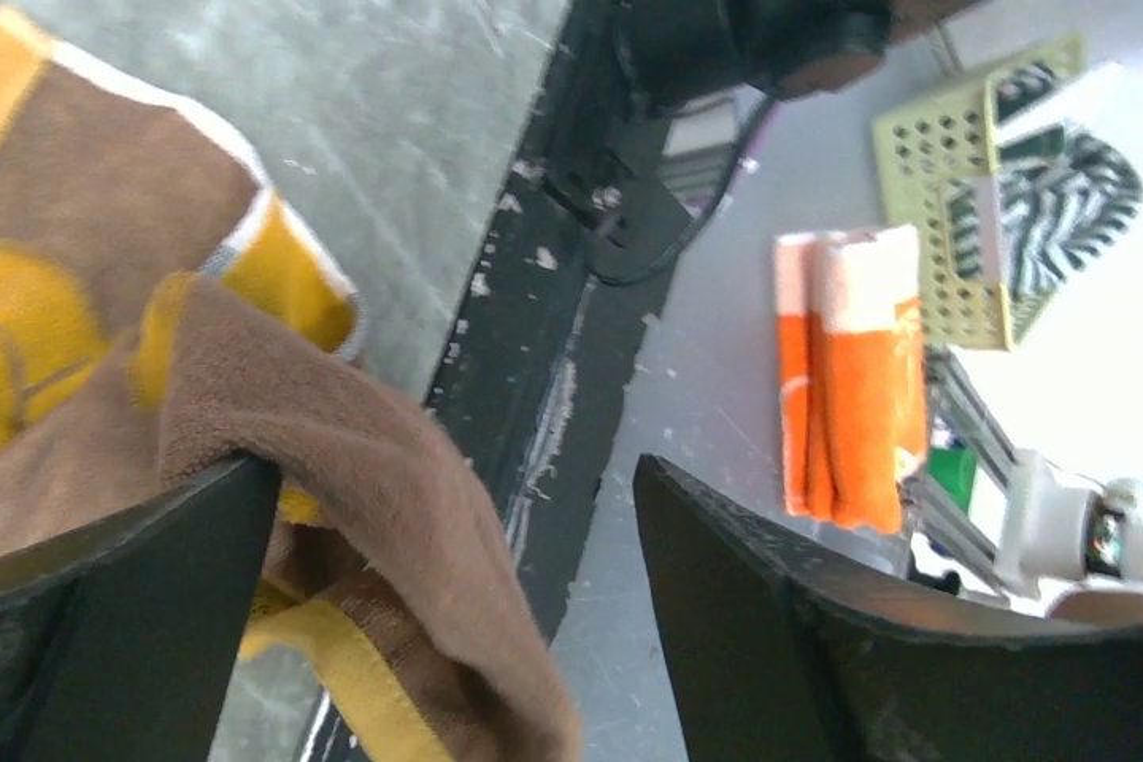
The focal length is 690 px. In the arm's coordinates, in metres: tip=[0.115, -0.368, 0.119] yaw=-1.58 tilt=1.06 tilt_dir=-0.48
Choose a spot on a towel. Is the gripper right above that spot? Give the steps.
Towel: pixel (850, 305)
Going straight down, the gripper lands at: (262, 434)
Error right in the picture ≈ 0.358 m
Error up in the picture ≈ 0.070 m
Picture right, in the arm's axes = (cos(yaw), sin(yaw)) = (cos(-1.58), sin(-1.58)) = (-0.009, -1.000)
Picture up, in the arm's axes = (-sin(yaw), cos(yaw)) = (1.000, -0.009)
Move = error right × picture right + error up × picture up = 0.358 × (-0.009, -1.000) + 0.070 × (1.000, -0.009) = (0.067, -0.359) m
Target = tip + move = (0.115, -0.368) + (0.067, -0.359) = (0.182, -0.727) m
Distance to move = √(0.067² + (-0.359)²) = 0.365 m
Lined up (within 0.02 m)? 0.365 ≥ 0.02, so no
